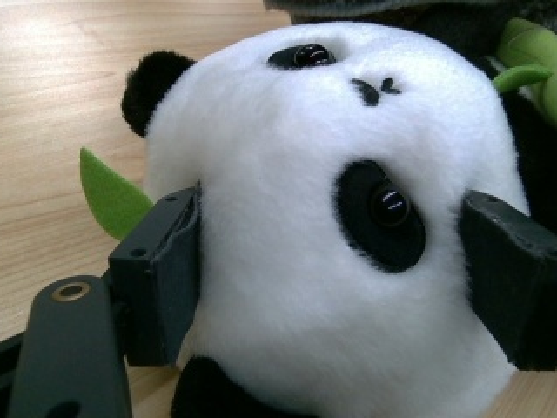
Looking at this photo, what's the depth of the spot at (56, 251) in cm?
Approximately 14.0 centimetres.
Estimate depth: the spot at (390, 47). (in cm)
Approximately 11.4 centimetres.
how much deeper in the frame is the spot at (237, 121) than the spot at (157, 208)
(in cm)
Approximately 2.2 centimetres.
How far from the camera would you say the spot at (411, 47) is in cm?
Approximately 11.4 centimetres.
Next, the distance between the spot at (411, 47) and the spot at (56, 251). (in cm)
Approximately 14.1 centimetres.
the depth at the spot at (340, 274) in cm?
Approximately 9.2 centimetres.
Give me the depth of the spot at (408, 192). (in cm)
Approximately 8.6 centimetres.
